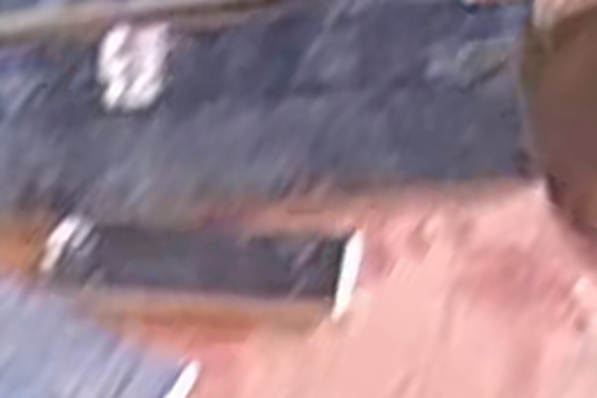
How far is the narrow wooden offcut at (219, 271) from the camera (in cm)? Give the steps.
Edge pixels: (37, 264), (357, 279)
Actual span ≈ 16.8 cm
Span in pixels = √((357 − 37)² + (279 − 264)²) = 320 px
Focal length ≈ 1820 px
Depth = focal length × actual span ÷ span in pixels = 1820 × 16.8 ÷ 320 = 95.5 cm
